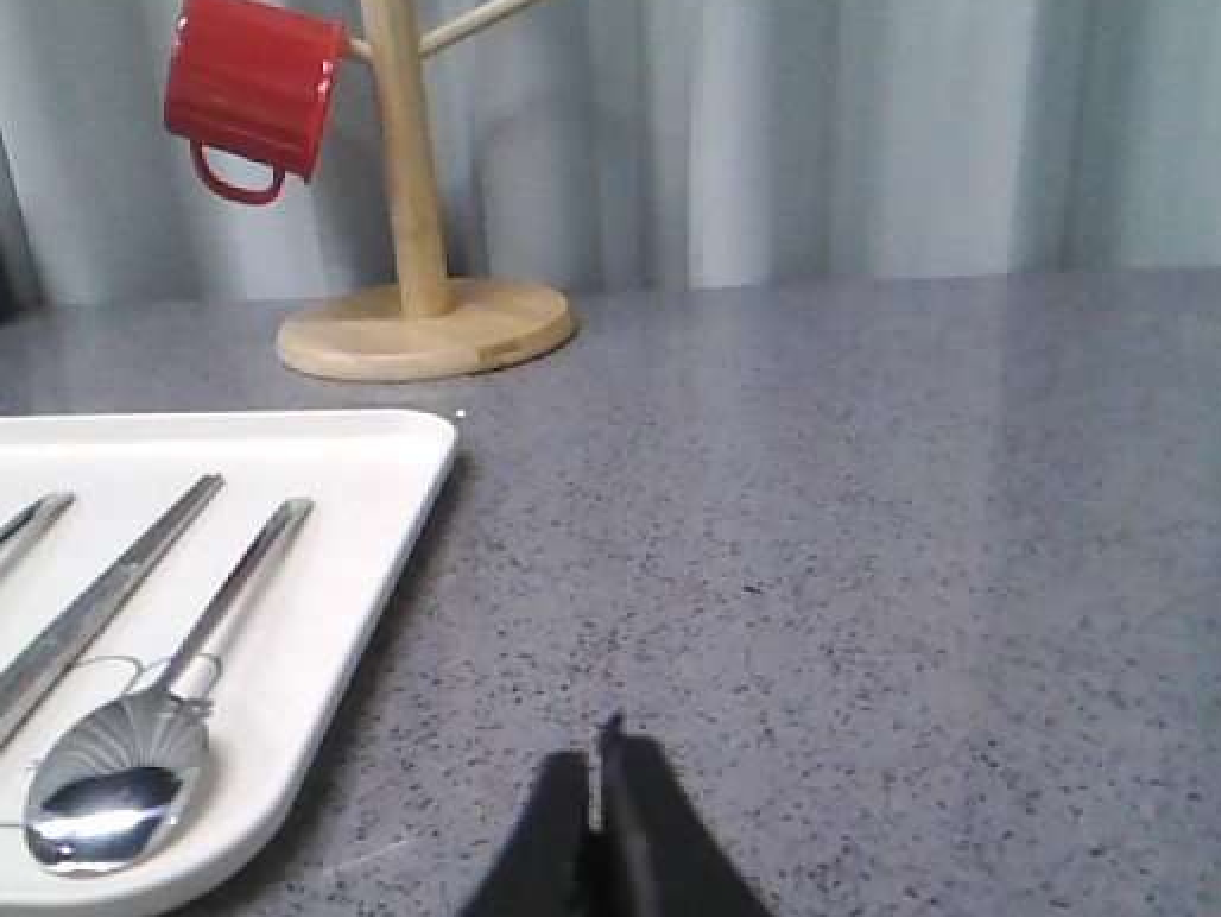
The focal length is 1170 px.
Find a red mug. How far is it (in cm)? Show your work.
Pixel: (252, 62)
Endpoints: (167, 80), (324, 119)
Apparent size = √((324 − 167)² + (119 − 80)²) = 162 px
Actual size ≈ 6.6 cm
Distance = focal length × actual size / apparent size = 1170 × 6.6 / 162 = 47.7 cm
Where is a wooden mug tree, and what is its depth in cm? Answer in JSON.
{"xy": [433, 324], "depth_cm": 57.5}
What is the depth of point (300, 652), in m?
0.321
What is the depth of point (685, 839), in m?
0.092
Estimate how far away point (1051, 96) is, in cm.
60.1
